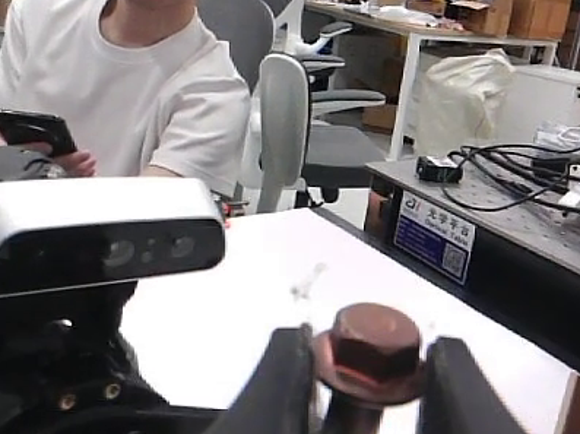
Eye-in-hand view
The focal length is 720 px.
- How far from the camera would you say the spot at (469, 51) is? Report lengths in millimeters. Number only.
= 3413
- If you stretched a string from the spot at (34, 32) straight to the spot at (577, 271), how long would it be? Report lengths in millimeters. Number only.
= 826
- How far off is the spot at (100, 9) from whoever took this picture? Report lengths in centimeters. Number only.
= 104.6
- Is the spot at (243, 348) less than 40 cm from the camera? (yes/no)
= no
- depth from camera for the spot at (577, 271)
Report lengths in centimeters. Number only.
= 63.4
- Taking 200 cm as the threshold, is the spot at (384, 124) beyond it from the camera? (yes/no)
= yes
